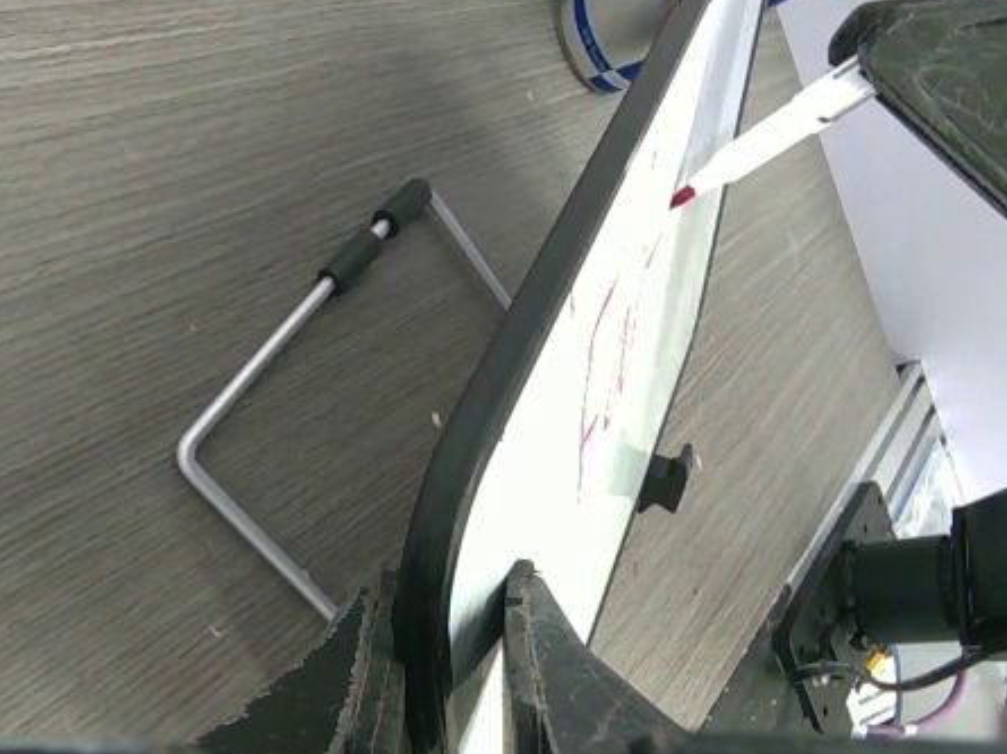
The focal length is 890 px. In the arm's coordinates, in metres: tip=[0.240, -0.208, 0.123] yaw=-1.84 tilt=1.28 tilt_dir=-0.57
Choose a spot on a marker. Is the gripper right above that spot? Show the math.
Marker: pixel (808, 103)
Going straight down, the gripper lands at: (145, 642)
Gap right in the picture ≈ 0.073 m
Gap up in the picture ≈ 0.116 m
Picture right, in the arm's axes = (cos(yaw), sin(yaw)) = (cos(-1.84), sin(-1.84)) = (-0.266, -0.964)
Picture up, in the arm's axes = (-sin(yaw), cos(yaw)) = (0.964, -0.266)
Move = gap right * picture right + gap up * picture up = 0.073 * (-0.266, -0.964) + 0.116 * (0.964, -0.266) = (0.092, -0.101) m
New position = tip + move = (0.240, -0.208) + (0.092, -0.101) = (0.332, -0.309) m
Distance to move = sqrt(0.092^2 + (-0.101)^2) = 0.137 m
Lined up (within 0.02 m)? 0.137 >= 0.02, so no
